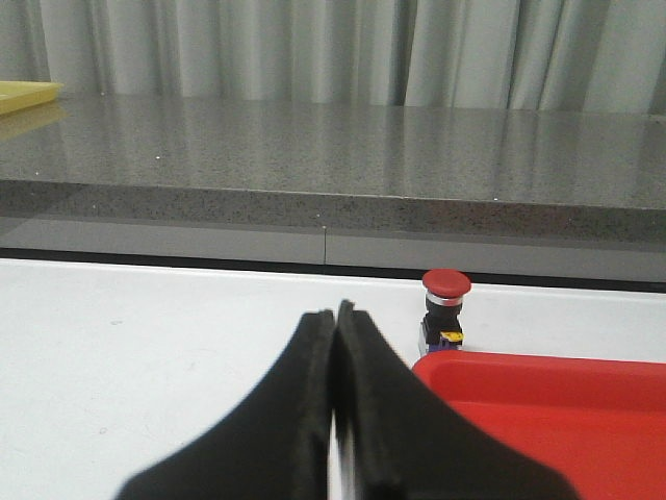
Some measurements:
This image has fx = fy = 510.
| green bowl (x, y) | Can't see any green bowl |
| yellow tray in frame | Yes |
